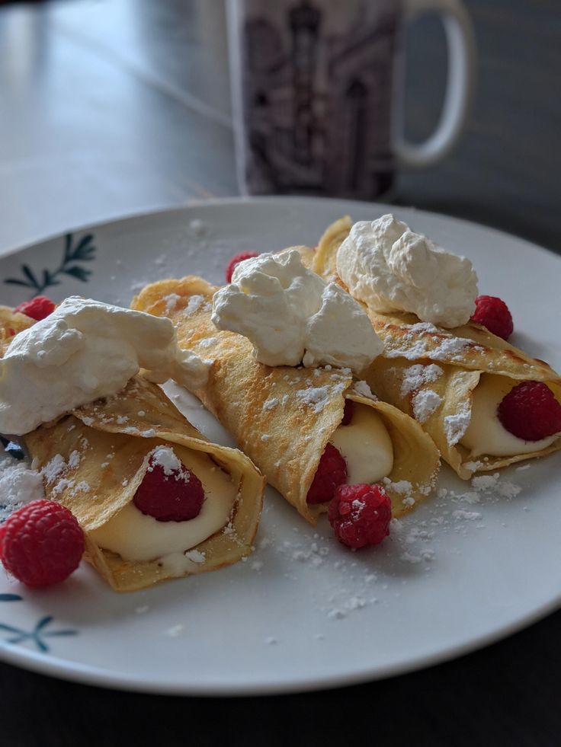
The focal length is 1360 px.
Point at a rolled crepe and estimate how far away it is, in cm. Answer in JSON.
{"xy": [285, 404], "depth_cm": 44.2}
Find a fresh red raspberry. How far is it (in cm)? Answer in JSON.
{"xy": [169, 493], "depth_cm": 40.8}
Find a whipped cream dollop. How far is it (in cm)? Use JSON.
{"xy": [294, 314], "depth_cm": 44.5}
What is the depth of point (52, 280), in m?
0.543
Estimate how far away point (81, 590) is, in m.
0.394
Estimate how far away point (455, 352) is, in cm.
45.1
